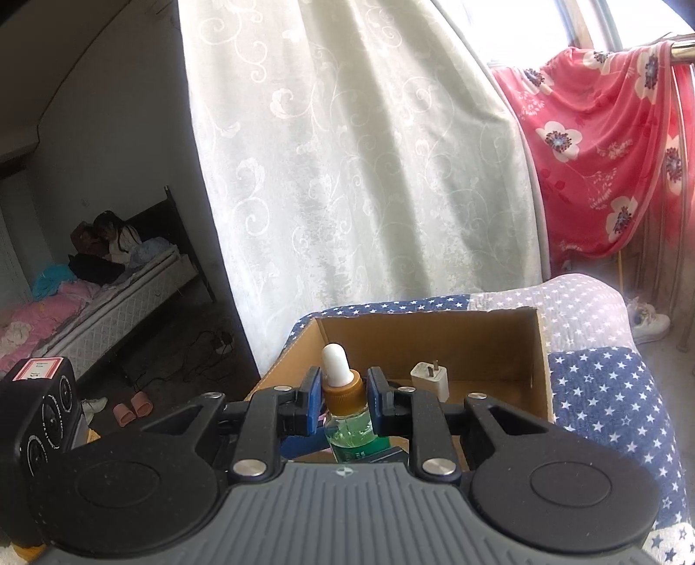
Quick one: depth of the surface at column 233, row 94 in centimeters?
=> 48.0
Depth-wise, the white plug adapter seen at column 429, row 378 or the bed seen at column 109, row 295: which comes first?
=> white plug adapter
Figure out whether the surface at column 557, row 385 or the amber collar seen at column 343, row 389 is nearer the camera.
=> amber collar seen at column 343, row 389
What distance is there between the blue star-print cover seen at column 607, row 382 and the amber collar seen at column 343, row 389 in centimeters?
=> 37.6
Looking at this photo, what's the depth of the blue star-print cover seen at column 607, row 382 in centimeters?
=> 29.6
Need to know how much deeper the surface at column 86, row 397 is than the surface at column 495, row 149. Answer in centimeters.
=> 47.9
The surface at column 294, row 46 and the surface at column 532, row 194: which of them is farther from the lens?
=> surface at column 532, row 194
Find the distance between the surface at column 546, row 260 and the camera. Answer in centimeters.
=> 113.5
